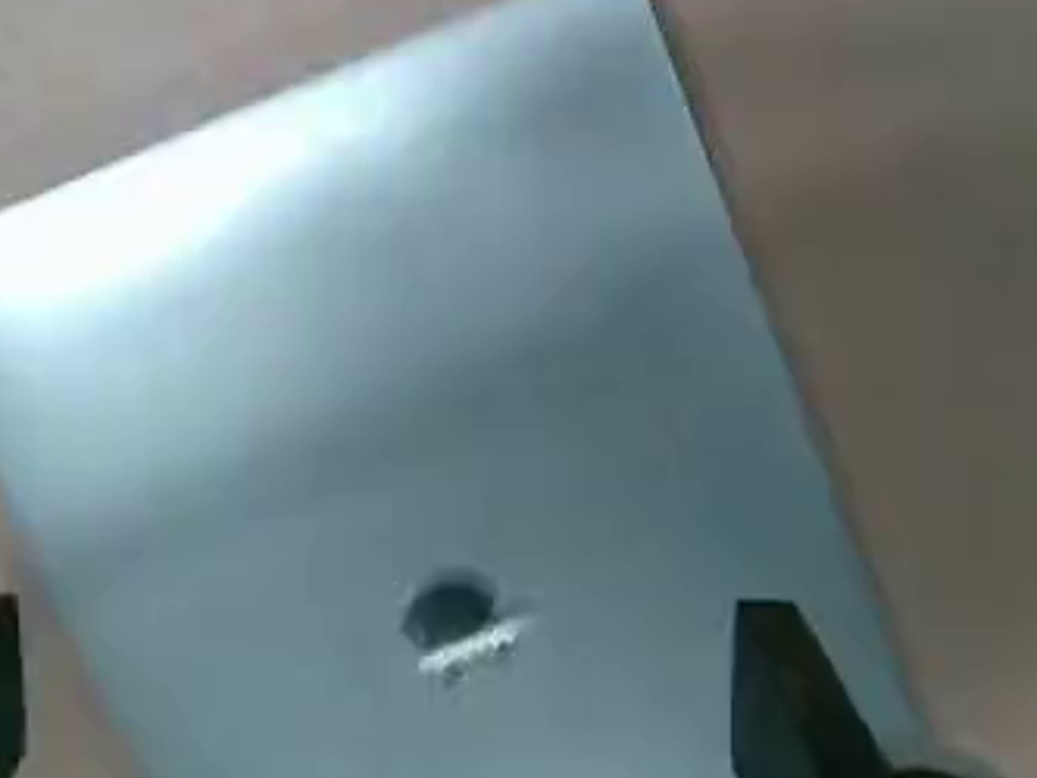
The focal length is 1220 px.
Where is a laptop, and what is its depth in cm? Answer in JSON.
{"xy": [385, 410], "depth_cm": 33.3}
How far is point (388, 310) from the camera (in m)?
0.33
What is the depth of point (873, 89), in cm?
32.2
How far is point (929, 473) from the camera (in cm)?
33.7
